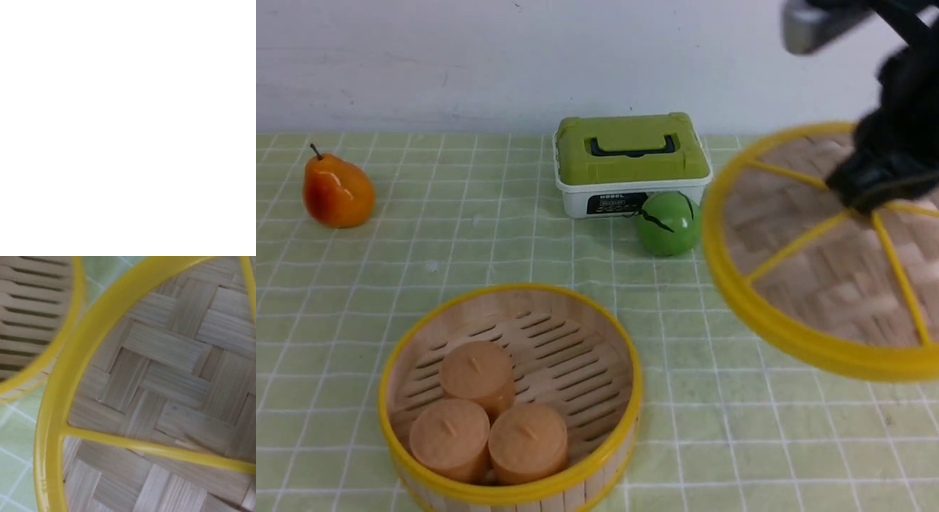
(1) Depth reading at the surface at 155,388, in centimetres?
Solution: 15.7
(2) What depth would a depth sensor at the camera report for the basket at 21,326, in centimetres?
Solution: 34.9
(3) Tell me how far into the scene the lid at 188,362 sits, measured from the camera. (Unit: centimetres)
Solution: 15.6
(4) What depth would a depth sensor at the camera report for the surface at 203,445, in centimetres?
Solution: 14.6
